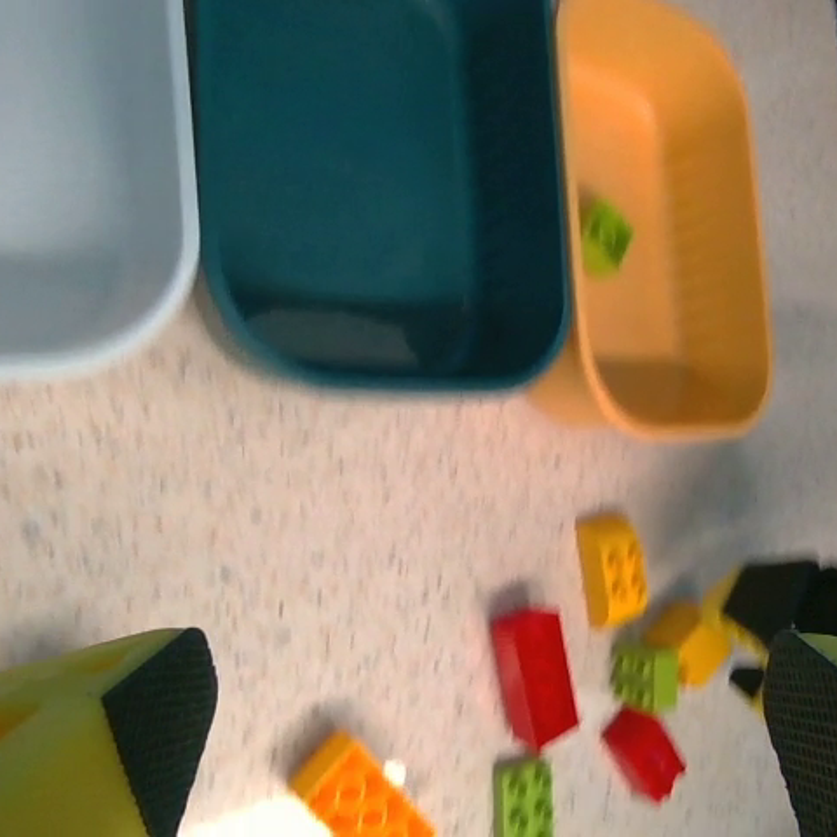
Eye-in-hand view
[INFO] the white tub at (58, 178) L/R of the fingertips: Left.
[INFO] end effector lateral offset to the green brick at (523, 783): 0.02 meters to the right.
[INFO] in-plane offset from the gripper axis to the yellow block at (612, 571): 0.07 meters to the right, 0.18 meters down.
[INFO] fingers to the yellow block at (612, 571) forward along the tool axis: 0.23 meters.
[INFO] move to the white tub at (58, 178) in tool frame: 0.17 meters to the left, 0.04 meters up, 0.20 meters forward.
